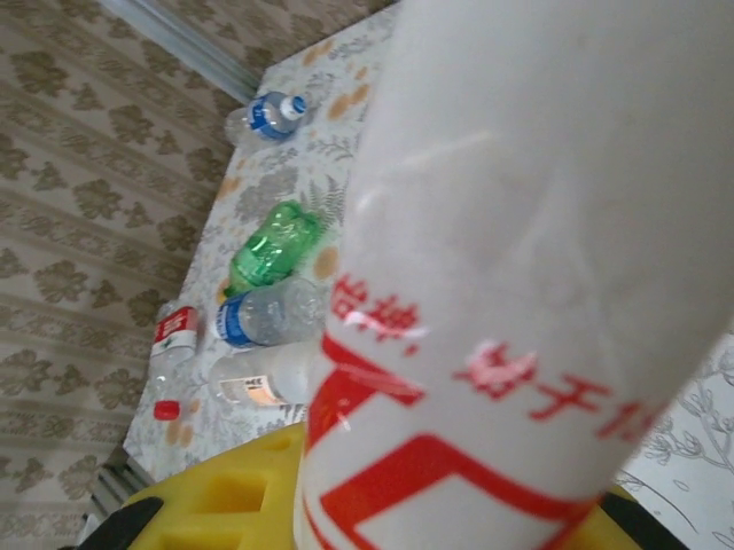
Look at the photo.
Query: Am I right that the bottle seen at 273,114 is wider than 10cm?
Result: No
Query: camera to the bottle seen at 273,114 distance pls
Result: 63.5cm
